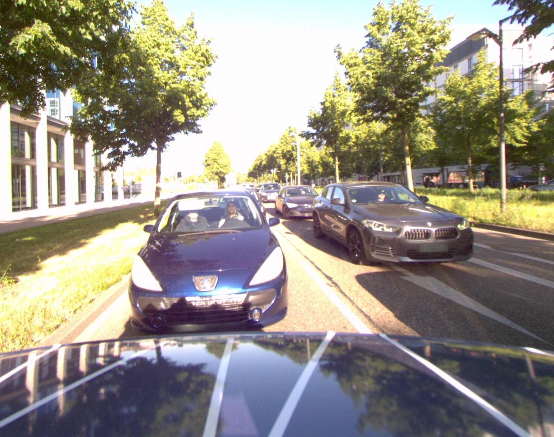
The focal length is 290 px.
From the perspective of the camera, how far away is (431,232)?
16.7 ft

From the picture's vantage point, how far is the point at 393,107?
14408 millimetres

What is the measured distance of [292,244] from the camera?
8.20 m

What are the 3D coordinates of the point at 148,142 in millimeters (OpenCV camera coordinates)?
(-6457, -3760, 13410)

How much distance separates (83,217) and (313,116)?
1827 cm

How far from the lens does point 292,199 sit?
12.7 meters

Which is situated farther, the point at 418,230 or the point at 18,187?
the point at 18,187

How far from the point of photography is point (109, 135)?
11.7 meters

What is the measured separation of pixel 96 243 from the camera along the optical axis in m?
7.82

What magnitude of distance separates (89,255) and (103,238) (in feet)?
7.84

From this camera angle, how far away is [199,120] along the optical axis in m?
12.6

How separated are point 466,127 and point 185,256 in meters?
31.7

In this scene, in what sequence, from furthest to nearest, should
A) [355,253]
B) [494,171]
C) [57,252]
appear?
[494,171] → [57,252] → [355,253]

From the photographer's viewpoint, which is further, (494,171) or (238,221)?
(494,171)

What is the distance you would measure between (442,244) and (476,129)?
2504 cm

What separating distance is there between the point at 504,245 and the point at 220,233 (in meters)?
7.33

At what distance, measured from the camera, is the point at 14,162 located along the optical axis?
1856cm

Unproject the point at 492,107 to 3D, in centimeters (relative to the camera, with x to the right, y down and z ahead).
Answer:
(1563, -833, 2353)

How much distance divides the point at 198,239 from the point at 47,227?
1158 cm

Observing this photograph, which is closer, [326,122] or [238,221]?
[238,221]

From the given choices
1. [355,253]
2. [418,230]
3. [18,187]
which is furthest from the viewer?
[18,187]

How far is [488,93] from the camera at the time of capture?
83.1ft

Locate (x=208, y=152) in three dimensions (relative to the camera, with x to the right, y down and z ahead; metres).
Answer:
(-12.71, -11.93, 50.92)
